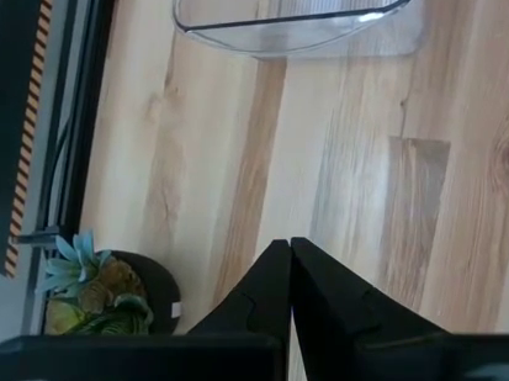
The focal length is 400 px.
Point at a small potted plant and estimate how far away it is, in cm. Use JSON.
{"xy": [114, 291], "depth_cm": 29.2}
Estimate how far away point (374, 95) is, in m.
0.292
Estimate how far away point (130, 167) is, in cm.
41.5
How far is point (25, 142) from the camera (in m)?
1.997
